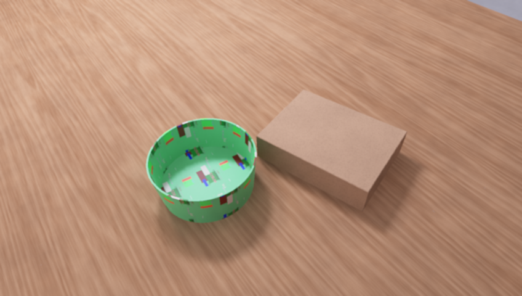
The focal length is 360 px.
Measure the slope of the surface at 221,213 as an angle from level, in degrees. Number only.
84
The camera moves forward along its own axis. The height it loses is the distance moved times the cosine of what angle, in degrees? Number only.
43
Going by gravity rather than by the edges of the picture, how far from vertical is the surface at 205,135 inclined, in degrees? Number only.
6
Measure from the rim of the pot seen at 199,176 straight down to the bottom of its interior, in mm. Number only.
49
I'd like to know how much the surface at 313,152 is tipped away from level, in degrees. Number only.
0
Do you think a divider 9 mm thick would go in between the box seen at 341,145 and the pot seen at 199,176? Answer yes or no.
Yes
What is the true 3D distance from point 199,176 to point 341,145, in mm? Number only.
194
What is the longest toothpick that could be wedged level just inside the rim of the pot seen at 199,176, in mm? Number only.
133
